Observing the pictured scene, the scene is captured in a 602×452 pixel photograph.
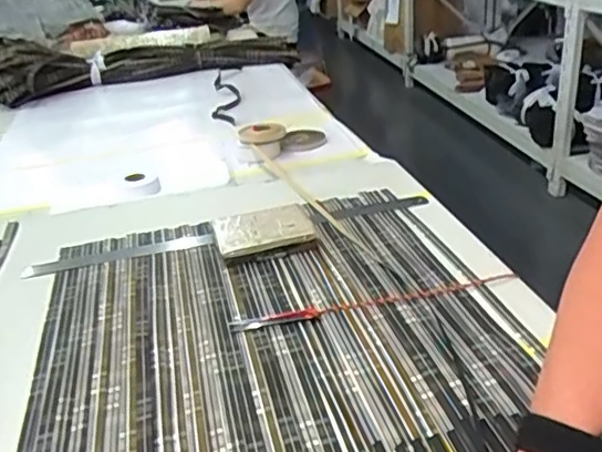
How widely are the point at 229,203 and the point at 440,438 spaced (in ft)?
2.227

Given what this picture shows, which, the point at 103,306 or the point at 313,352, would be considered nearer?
the point at 313,352

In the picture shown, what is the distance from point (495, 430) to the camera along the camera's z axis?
595 millimetres

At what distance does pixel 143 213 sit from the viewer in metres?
1.120

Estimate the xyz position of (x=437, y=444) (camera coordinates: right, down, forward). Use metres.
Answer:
(0.125, 0.200, 0.585)

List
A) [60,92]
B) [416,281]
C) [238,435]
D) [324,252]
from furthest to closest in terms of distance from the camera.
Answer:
[60,92] → [324,252] → [416,281] → [238,435]

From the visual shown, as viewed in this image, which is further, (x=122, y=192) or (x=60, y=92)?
(x=60, y=92)

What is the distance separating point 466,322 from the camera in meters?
0.743

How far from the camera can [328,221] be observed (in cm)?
101.4

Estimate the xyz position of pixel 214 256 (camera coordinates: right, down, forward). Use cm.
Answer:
(-12.8, 4.5, 93.8)

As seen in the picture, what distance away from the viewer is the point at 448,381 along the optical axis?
0.659m

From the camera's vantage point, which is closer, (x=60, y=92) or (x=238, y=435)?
(x=238, y=435)

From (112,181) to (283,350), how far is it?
0.578 meters

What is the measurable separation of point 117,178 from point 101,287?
354mm

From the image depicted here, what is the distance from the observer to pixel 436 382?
660 mm

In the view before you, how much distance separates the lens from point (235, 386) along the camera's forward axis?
680 mm

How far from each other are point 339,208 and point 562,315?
27.56 inches

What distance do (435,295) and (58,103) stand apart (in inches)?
54.19

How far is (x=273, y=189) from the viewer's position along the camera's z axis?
3.896 feet

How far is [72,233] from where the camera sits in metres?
1.012

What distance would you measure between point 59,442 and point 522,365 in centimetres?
47.5

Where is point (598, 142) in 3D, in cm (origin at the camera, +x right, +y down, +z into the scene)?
(117.2, -33.0, 251.9)

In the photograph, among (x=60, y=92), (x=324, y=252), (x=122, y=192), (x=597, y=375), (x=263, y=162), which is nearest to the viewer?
(x=597, y=375)
